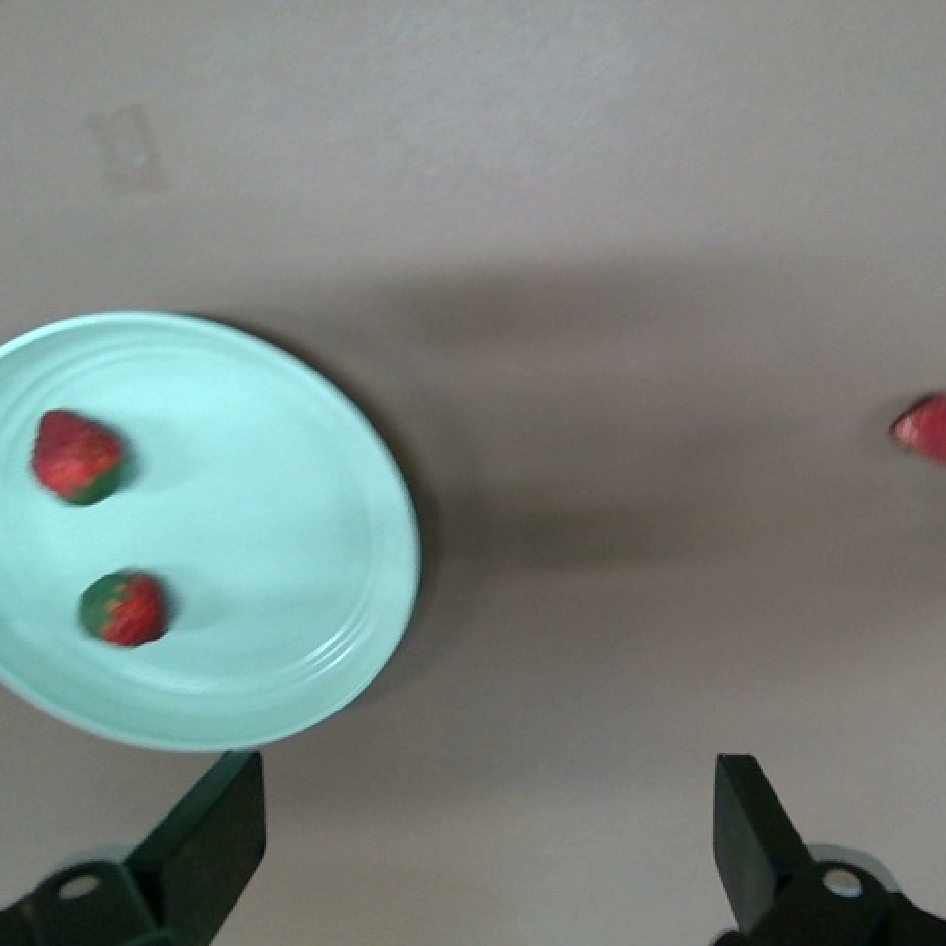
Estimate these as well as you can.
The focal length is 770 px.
The straight-line distance between the gripper tips and the pale mint-green round plate at pixel (265, 503) is eight inches.
The horizontal and vertical correction to target the strawberry at pixel (75, 462) is seven inches left and two inches up.
The strawberry at pixel (75, 462) lies ahead of the gripper tips, along the gripper axis, by five inches.
